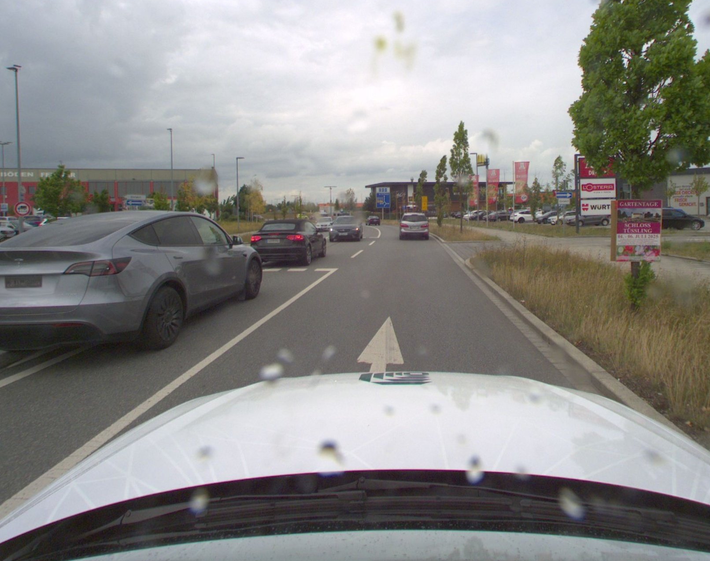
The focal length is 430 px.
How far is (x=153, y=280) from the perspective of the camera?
4.98 metres

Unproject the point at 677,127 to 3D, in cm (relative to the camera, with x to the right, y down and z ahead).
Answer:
(395, -182, 472)

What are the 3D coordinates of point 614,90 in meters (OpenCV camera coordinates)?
(3.99, -2.84, 5.91)

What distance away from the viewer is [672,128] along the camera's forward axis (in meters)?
4.76

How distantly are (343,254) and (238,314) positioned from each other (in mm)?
9698

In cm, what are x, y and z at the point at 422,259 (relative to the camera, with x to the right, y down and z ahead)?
(230, -71, 1430)

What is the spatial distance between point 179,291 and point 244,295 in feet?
7.27

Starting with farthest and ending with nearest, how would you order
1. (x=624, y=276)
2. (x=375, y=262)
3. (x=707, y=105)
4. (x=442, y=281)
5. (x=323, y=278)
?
(x=375, y=262) > (x=323, y=278) > (x=442, y=281) > (x=624, y=276) > (x=707, y=105)

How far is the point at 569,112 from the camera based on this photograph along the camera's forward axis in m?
5.95

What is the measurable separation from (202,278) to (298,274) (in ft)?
17.2

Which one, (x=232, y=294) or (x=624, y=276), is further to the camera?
(x=232, y=294)

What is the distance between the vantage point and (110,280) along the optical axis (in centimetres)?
459

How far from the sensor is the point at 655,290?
22.6ft

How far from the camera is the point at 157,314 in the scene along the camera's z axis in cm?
516

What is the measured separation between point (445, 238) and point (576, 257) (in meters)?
14.2

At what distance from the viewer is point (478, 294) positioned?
8.04 metres

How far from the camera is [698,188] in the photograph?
4482 centimetres

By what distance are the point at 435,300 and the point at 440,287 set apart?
4.39 ft

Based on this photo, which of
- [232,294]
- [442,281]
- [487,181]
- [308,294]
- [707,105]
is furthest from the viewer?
[487,181]

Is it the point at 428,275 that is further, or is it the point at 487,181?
the point at 487,181

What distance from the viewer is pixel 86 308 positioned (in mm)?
4506

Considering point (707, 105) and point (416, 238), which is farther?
point (416, 238)

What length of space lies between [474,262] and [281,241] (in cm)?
560
